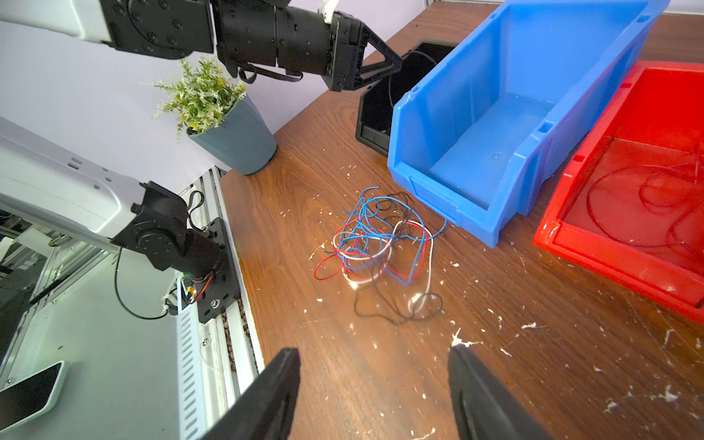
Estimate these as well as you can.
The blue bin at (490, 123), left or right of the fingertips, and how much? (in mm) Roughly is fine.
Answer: right by 188 millimeters
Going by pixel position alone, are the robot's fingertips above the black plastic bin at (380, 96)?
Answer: no
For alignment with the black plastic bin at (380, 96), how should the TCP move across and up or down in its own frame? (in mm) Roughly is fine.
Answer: right by 25 millimeters, up by 77 millimeters
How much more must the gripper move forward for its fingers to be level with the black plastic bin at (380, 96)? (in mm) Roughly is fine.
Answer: around 389 millimeters
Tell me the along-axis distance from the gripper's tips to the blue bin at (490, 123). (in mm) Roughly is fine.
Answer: around 334 millimeters
